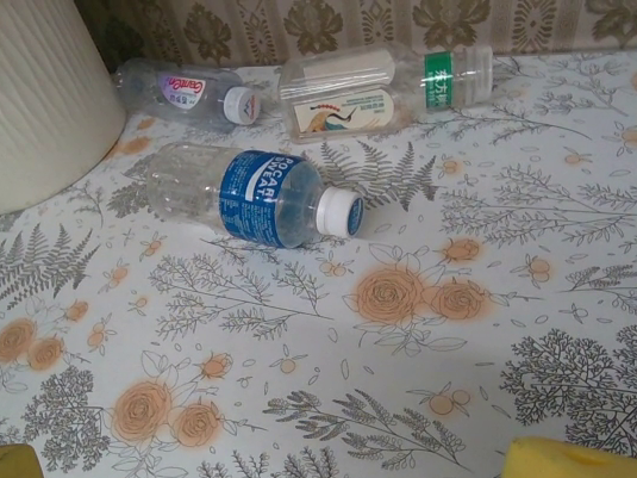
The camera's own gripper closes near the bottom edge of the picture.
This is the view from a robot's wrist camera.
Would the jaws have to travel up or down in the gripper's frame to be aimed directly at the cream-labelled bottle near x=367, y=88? up
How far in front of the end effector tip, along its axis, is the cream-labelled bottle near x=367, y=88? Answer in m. 0.317
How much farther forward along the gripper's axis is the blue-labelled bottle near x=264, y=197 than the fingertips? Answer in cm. 22.4
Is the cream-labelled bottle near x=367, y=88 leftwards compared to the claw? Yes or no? no
